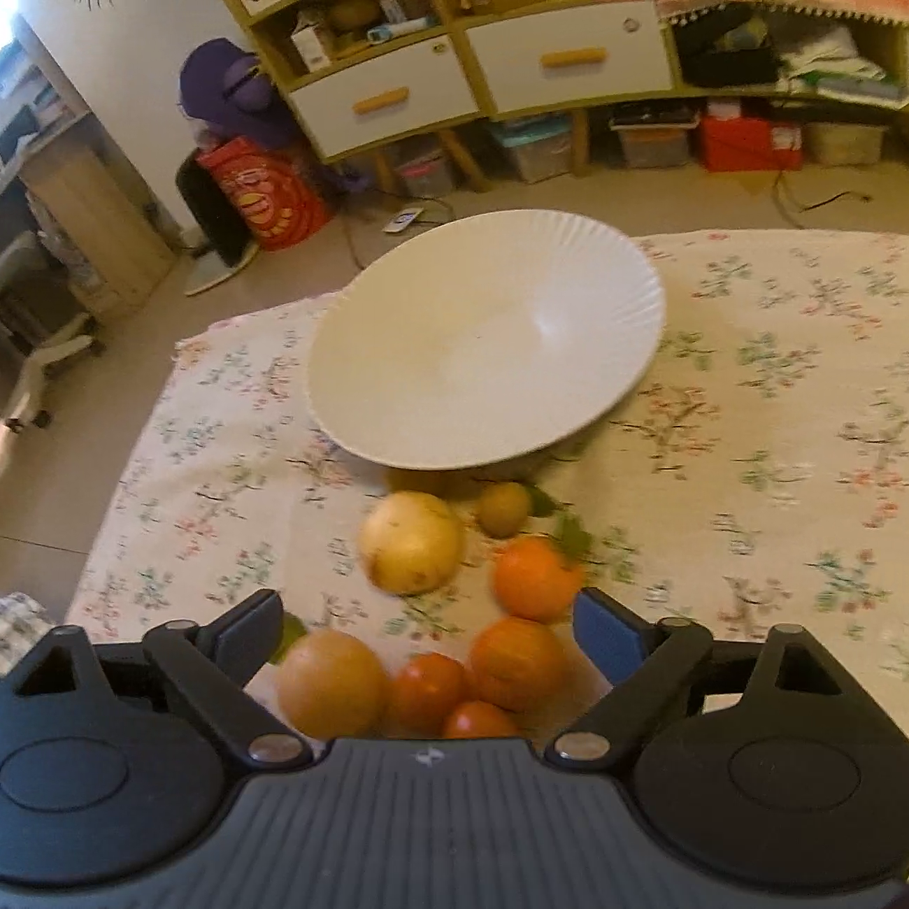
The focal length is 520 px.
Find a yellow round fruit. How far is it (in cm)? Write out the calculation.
Position in the image: (410, 541)
Opposite edges: (359, 537), (463, 549)
Apparent span = sqrt((463 - 359)^2 + (549 - 537)^2) = 105 px
Real span: about 4.9 cm
Distance from the camera = focal length * real span / apparent span = 520 * 4.9 / 105 = 24.3 cm
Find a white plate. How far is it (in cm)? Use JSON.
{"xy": [496, 333], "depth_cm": 31.9}
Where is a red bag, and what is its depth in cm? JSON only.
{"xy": [278, 203], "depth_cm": 115.6}
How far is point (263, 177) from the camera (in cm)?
109.2
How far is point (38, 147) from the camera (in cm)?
98.8
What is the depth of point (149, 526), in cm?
35.1
